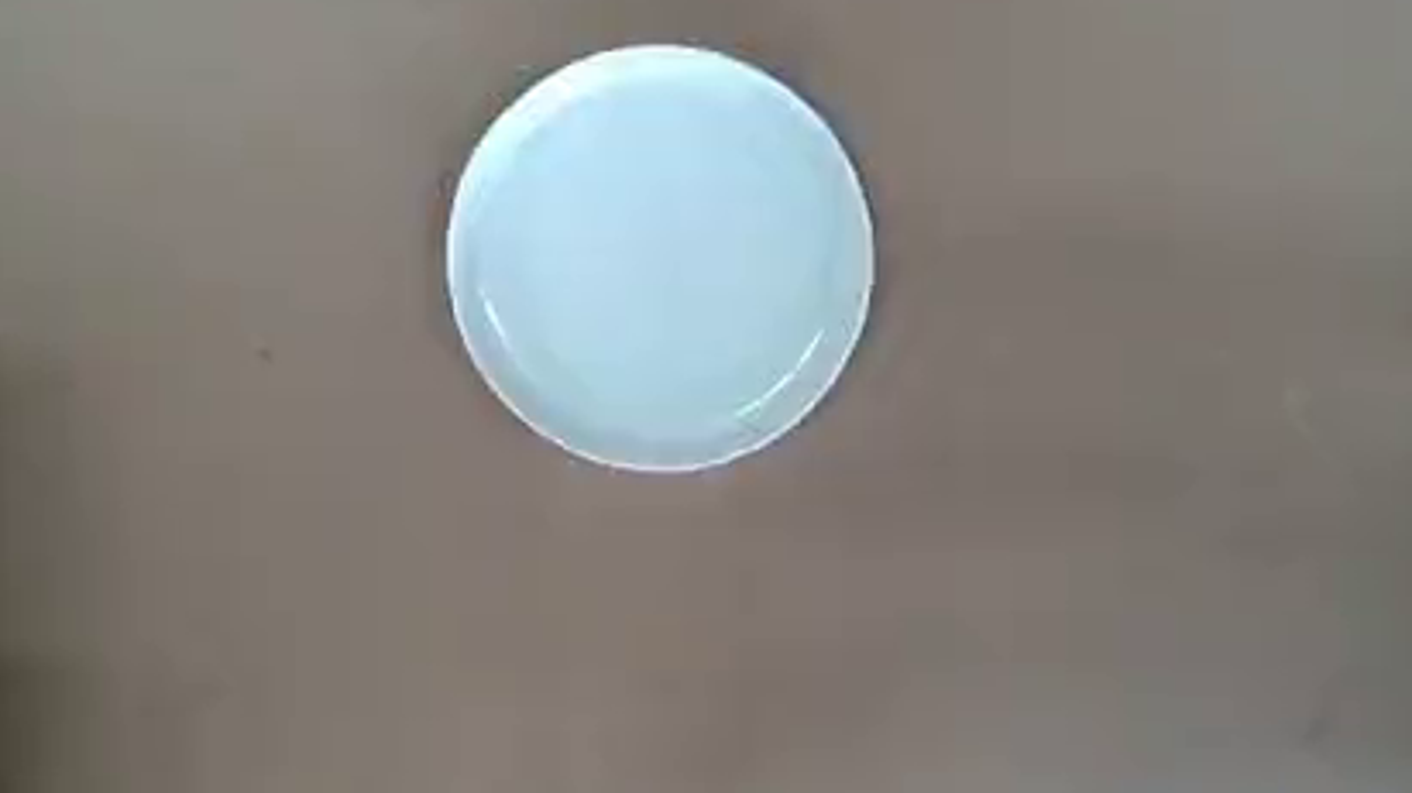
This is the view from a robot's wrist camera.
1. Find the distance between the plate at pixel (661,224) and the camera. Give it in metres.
Approximately 0.582 m.
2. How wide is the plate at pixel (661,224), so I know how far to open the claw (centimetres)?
About 18.4 cm, judging by the image.
